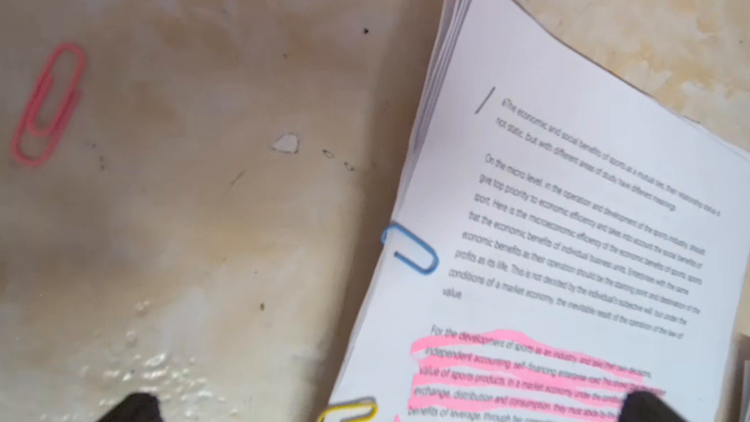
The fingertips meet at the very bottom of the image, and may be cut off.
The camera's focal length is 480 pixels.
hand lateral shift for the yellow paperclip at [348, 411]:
0.012 m left.
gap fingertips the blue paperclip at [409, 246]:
0.066 m.
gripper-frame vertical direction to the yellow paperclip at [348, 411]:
Down.
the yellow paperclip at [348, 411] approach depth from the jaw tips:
0.038 m.
